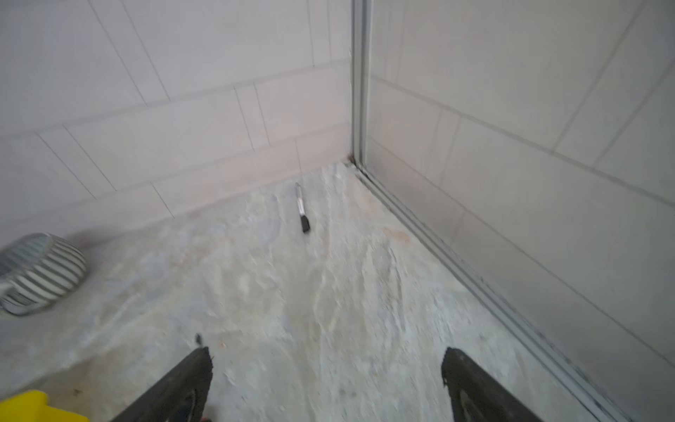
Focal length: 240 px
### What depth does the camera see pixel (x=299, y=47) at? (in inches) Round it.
17 in.

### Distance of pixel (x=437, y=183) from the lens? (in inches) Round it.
16 in.

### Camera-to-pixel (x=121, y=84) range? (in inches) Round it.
14 in.

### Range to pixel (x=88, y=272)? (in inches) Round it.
15 in.

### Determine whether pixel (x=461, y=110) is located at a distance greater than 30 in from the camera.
No.

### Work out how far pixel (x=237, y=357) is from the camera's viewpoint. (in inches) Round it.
11 in.

